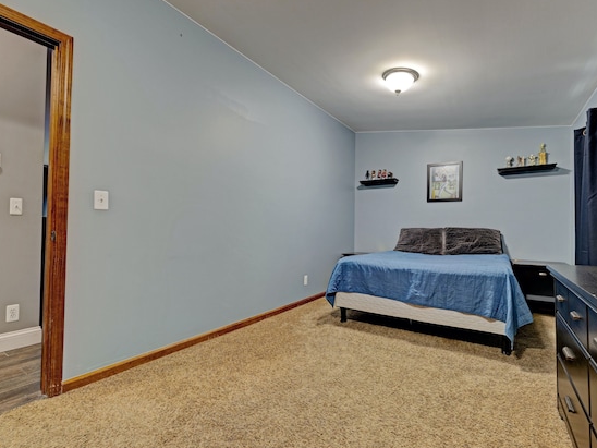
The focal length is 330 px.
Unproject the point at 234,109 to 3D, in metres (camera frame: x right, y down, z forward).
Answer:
(-0.55, -1.00, 2.88)

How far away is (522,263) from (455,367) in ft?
7.88

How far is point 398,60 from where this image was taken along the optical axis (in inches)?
113

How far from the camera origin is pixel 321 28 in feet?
8.03

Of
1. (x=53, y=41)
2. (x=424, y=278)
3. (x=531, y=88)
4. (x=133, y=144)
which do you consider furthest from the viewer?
(x=531, y=88)

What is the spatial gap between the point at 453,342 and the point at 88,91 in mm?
3060

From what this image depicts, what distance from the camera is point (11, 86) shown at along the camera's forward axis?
2.54m

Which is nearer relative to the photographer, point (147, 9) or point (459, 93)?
point (147, 9)

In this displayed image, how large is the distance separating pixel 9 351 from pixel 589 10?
15.2 ft

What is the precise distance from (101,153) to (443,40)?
2.56m

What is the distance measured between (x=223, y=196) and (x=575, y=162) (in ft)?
12.2

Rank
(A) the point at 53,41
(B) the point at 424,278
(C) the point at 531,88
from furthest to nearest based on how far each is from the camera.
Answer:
1. (C) the point at 531,88
2. (B) the point at 424,278
3. (A) the point at 53,41

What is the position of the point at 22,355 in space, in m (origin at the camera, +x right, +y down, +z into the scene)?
(-1.96, 0.94, 2.37)

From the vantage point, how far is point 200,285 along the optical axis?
257 cm

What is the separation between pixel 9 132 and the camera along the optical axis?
8.32 feet

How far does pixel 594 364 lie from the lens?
98 cm

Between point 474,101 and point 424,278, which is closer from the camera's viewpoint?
point 424,278

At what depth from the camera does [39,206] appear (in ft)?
8.90

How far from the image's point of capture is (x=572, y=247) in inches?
156

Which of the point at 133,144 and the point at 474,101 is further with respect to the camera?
the point at 474,101

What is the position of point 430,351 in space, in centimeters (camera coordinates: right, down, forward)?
(99, 95, 241)

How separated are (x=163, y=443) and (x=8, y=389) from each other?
45.2 inches

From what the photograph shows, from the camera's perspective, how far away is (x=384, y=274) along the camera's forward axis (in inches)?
114
